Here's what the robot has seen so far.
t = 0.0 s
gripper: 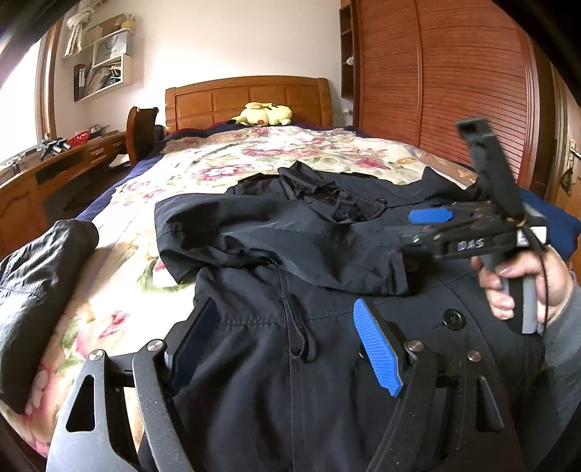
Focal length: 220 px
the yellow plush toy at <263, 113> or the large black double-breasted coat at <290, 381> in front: The large black double-breasted coat
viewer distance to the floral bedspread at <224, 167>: 72.1 cm
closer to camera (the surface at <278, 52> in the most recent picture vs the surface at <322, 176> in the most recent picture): The surface at <322, 176> in the most recent picture
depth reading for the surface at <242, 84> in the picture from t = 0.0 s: 150.5 cm
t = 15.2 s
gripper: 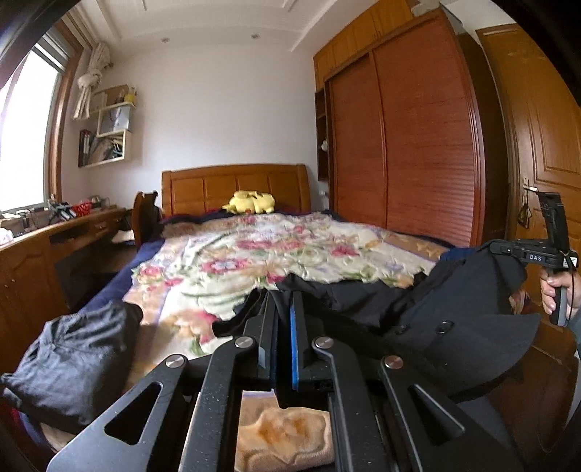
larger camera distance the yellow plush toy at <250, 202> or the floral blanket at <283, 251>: The yellow plush toy
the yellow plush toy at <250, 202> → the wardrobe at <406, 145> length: 129.6 cm
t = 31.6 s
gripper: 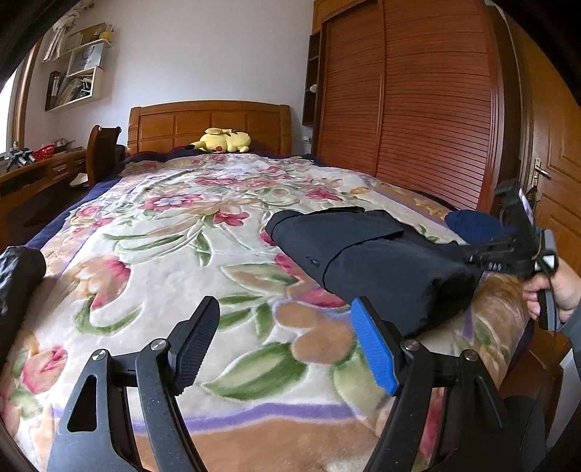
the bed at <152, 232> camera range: 43.3 cm
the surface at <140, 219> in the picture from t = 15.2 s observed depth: 117.9 cm
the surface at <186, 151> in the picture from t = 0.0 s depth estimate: 111.1 cm
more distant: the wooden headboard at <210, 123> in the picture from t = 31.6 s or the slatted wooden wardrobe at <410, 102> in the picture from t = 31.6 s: The wooden headboard
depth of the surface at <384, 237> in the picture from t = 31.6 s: 30.3 cm
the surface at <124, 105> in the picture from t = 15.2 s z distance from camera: 136.3 cm
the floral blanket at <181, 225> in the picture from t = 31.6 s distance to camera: 48.3 cm
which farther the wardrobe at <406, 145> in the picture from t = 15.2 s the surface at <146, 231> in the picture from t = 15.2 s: The surface at <146, 231> in the picture from t = 15.2 s
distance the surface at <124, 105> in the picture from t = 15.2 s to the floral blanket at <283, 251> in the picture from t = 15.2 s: 198.7 cm
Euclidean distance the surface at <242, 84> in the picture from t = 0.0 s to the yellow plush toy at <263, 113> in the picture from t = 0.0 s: 41.5 cm
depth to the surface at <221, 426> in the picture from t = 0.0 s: 11.0 cm
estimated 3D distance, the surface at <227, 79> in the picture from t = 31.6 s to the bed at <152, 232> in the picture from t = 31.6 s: 181.7 cm
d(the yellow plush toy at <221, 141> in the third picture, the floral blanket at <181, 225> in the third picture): 126.6 cm
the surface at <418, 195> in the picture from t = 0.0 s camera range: 44.2 cm
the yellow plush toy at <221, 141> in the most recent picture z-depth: 149.6 cm
